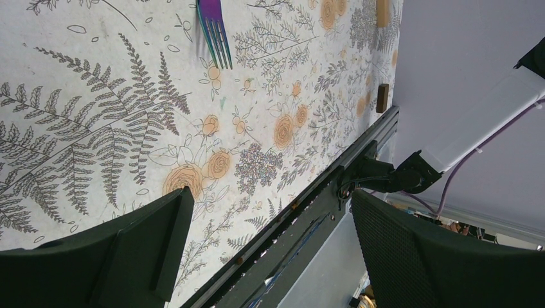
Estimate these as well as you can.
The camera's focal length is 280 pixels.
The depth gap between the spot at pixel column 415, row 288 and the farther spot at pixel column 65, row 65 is 2.6 inches.
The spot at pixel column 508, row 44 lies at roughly 23.8 inches from the camera.
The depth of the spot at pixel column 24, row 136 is 5.5 inches.
